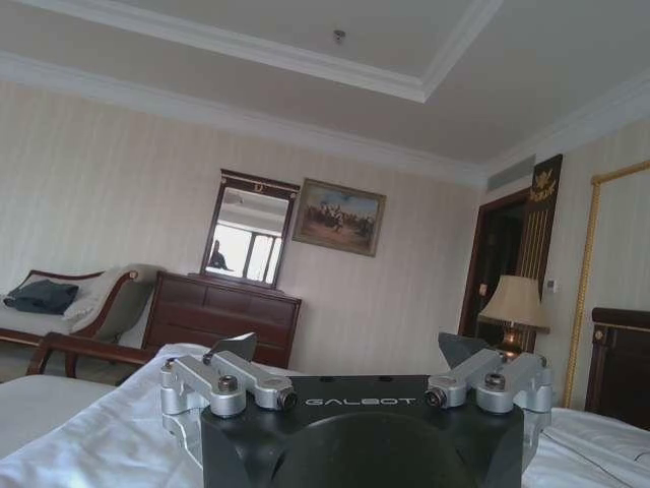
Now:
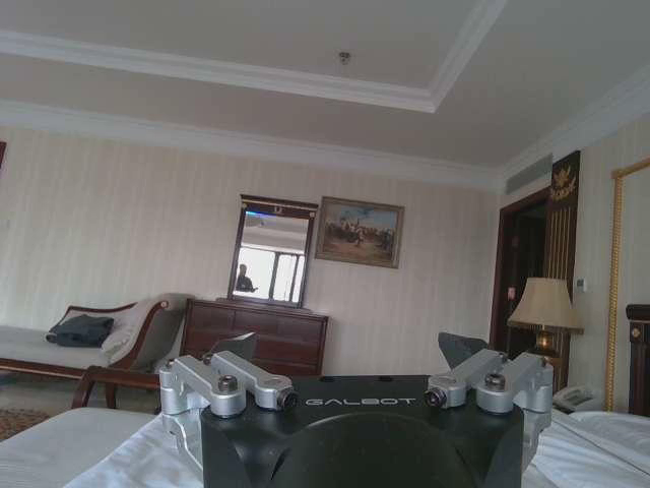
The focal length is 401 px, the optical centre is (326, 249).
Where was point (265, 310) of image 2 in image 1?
[238, 289]
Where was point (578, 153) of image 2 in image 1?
[560, 156]
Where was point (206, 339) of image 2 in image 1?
[176, 313]
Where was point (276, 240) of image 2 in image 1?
[253, 220]
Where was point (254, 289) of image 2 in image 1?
[227, 266]
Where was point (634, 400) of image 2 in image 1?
[591, 398]
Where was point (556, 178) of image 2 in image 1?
[536, 180]
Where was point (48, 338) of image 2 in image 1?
[6, 301]
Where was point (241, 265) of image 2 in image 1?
[215, 242]
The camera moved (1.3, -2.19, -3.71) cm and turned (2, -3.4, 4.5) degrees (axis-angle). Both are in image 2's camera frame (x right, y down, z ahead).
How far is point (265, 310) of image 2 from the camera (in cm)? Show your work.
Match in image 1: (238, 289)
Lens distortion: small
Corrected for the turn = (238, 289) rotated by (-2, 3.4, -4.5) degrees = (266, 308)
Disparity in y = 308 - 310 = -2 px, too small to triangulate
Estimated depth ≈ 326.0 cm
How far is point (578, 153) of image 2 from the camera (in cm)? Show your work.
Match in image 1: (560, 156)
Lens distortion: small
Corrected for the turn = (560, 156) rotated by (-2, 3.4, -4.5) degrees = (583, 148)
Disparity in x = 583 - 578 = 5 px, too small to triangulate
Estimated depth ≈ 277.3 cm
